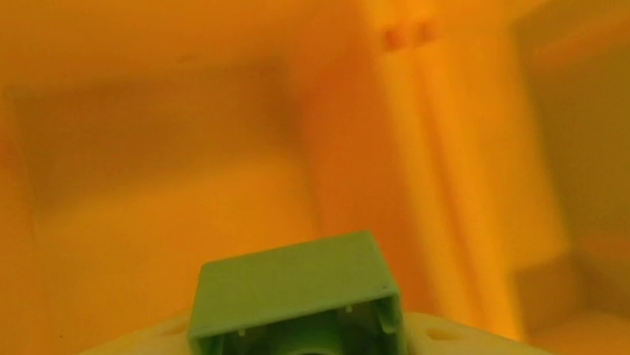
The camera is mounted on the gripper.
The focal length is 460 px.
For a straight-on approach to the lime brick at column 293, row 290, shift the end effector 0.00 meters left and 0.02 meters up.
